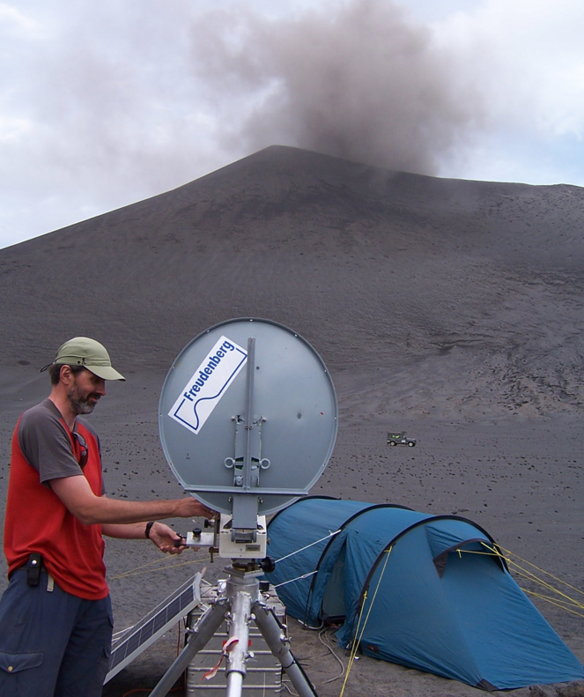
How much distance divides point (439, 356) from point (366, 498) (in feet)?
75.4

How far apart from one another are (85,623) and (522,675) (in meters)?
4.38

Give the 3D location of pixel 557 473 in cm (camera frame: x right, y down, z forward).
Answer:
(722, 340, 1708)

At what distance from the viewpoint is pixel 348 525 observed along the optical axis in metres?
6.43

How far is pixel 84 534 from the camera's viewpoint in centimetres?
228

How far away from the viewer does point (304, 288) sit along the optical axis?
43.8 metres

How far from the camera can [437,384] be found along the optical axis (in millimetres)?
30721

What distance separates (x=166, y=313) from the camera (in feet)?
133

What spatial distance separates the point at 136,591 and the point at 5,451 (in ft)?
39.3

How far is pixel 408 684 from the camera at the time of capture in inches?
204

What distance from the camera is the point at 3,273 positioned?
4594 centimetres

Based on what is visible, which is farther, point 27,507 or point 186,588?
point 186,588

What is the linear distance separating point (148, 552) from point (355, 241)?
4563 centimetres

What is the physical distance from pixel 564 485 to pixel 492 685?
11.6 meters

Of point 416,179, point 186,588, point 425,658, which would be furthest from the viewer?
point 416,179

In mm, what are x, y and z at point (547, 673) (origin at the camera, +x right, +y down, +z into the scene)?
(2167, 2756, 5337)

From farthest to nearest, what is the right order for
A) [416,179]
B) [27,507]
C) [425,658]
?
[416,179] → [425,658] → [27,507]

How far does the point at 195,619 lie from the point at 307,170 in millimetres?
69212

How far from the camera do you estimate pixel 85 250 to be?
1978 inches

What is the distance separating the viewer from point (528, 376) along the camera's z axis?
32.1 metres

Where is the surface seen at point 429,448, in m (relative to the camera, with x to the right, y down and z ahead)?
(4.49, 3.25, 20.48)

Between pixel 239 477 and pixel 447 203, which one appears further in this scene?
pixel 447 203

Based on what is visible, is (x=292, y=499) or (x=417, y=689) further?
(x=417, y=689)
